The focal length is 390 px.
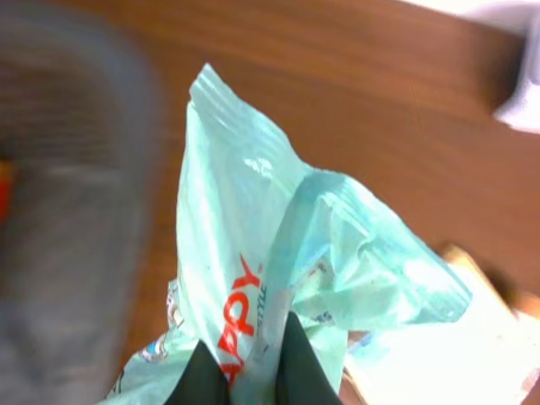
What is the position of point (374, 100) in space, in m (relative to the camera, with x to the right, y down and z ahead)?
(0.141, -0.139, 0.530)

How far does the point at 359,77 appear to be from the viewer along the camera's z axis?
1.749ft

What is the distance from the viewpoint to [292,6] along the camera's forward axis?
1.760ft

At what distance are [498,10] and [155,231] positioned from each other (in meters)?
0.54

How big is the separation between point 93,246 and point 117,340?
0.353ft

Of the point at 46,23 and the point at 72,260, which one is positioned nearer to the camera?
the point at 72,260

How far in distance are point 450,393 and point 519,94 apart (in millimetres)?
400

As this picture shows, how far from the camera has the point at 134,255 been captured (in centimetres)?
44.5

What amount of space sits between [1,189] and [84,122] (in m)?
0.13

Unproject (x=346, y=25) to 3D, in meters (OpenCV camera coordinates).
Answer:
(0.107, -0.247, 0.543)

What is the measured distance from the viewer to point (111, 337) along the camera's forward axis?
417 millimetres

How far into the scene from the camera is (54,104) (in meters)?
0.47

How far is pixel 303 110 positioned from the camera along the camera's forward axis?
51.4 cm

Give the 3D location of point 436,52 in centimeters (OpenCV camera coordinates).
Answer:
(23.6, -21.4, 55.5)

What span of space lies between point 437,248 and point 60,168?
47.8 cm

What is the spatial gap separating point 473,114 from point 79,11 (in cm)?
55.0

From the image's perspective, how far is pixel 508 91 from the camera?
561 mm

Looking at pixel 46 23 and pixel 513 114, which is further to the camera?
pixel 513 114

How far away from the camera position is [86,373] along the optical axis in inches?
15.88

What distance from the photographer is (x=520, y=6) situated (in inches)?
20.09

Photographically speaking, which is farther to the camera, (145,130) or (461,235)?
(461,235)

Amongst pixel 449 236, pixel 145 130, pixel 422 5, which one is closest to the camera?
pixel 145 130

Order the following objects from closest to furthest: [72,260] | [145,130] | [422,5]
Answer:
[72,260] < [145,130] < [422,5]
